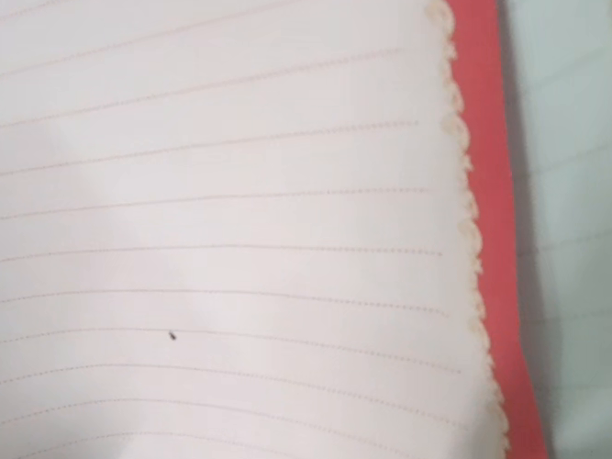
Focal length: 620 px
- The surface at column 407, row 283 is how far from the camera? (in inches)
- Roughly 3.5 inches.
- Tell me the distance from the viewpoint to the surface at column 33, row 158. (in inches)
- I'd estimate 5.2 inches.
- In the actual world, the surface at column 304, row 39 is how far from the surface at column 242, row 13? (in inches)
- My estimate is 0.4 inches.
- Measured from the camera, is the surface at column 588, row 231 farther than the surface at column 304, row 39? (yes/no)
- no
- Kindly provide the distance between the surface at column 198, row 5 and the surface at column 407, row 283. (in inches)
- Just about 1.8 inches.
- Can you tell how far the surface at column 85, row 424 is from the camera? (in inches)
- I'd say 6.2 inches.
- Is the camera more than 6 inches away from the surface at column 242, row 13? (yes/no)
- no
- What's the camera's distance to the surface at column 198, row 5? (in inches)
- 3.7 inches from the camera.
